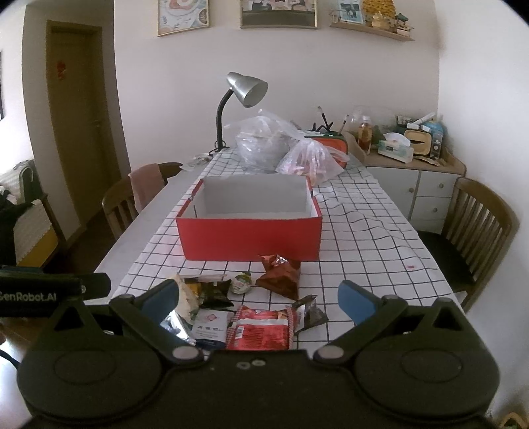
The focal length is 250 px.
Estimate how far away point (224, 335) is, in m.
0.336
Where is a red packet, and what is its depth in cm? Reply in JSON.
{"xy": [261, 329], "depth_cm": 32.7}
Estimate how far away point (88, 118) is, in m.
2.006
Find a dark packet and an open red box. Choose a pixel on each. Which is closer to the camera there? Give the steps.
Dark packet: pixel (213, 290), depth ≈ 39.7 cm
Open red box: pixel (249, 236), depth ≈ 46.5 cm
Depths: 39.7 < 46.5
Closer: dark packet
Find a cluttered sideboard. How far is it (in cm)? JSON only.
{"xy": [392, 184], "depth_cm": 98.6}
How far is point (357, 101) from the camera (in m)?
1.108
